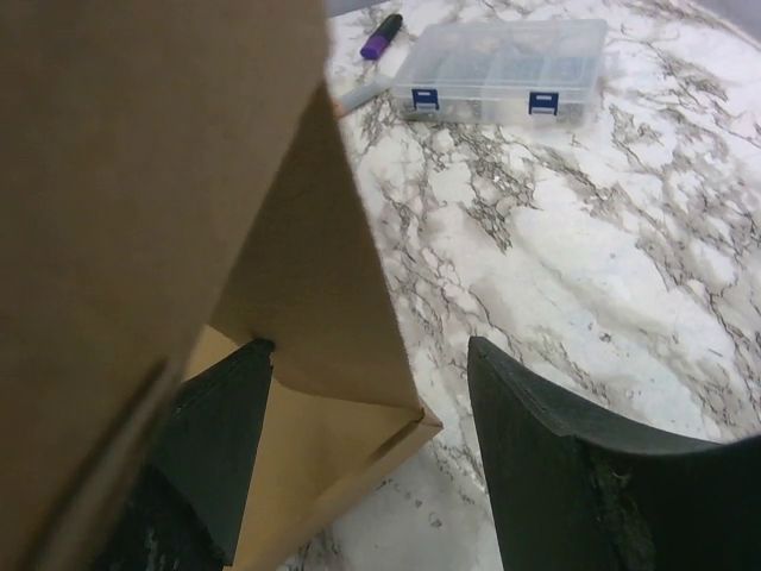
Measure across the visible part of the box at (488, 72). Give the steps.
Actual size ≈ 19.9 cm
Edge pixels: (398, 72), (598, 72)
Size in the image = 598 - 398 = 200 px
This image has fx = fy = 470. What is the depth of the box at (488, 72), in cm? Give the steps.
Depth = focal length · actual size / size in the image = 470 · 19.9 / 200 = 46.8 cm
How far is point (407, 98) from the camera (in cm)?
49.0
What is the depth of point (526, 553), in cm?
8.7
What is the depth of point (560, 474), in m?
0.069
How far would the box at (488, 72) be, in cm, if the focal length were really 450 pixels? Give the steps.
Depth = focal length · actual size / size in the image = 450 · 19.9 / 200 = 44.8 cm
